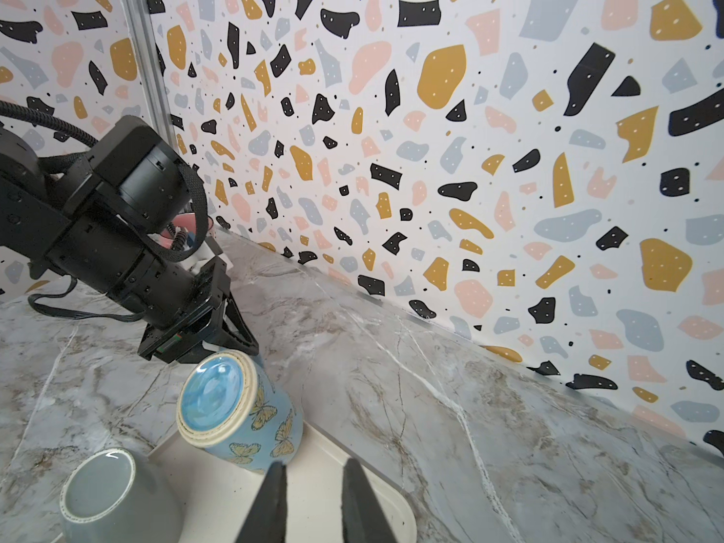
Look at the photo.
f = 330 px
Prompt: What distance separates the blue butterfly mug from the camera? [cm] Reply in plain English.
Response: About 26.5 centimeters.

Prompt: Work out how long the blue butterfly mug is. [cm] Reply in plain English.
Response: I'd say 12.4 centimeters.

